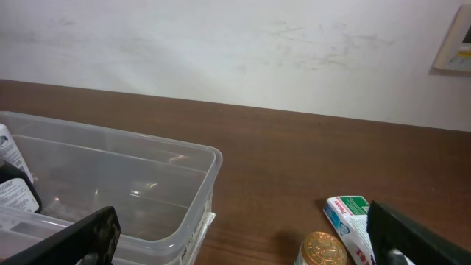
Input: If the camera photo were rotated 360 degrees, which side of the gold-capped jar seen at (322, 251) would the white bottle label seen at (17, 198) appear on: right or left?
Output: left
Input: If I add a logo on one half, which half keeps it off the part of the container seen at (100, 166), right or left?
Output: right
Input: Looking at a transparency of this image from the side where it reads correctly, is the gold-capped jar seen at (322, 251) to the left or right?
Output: right
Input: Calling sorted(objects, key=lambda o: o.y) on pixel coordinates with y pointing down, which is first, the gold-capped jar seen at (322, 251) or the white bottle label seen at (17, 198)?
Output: the white bottle label
